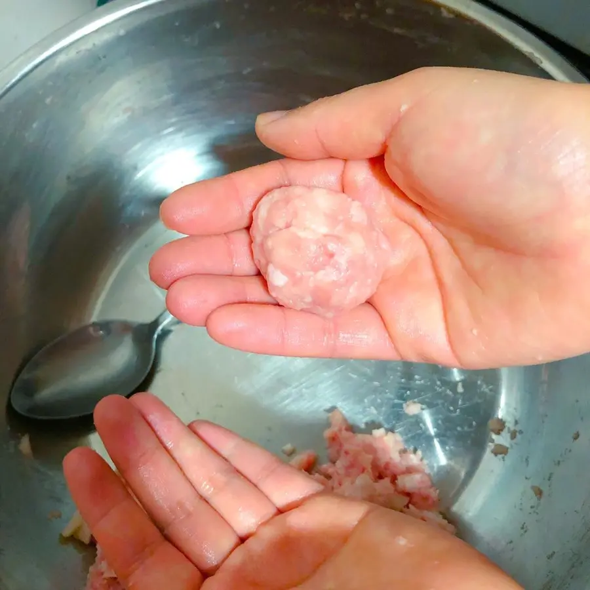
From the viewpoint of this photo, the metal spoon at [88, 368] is 33 centimetres away.
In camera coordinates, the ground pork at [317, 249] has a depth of 30 centimetres.
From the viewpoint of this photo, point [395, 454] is 33 centimetres away.
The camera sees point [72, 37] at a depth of 31 centimetres.
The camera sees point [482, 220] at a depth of 28 centimetres.
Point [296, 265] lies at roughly 29 centimetres from the camera.
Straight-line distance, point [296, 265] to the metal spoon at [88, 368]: 9 centimetres.
